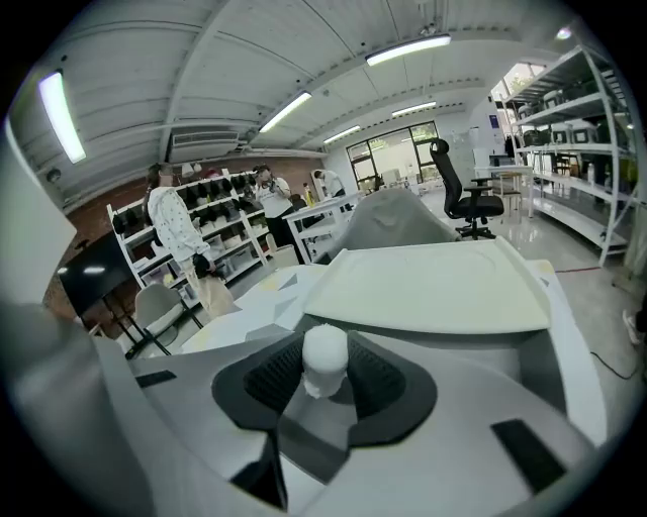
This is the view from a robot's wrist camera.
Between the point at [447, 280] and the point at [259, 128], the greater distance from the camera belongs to the point at [259, 128].
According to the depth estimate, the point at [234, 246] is 8 feet from the camera.
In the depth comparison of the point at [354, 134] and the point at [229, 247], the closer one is the point at [229, 247].
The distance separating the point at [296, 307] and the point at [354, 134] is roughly 21 feet.
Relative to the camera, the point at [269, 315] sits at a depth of 1 foot.
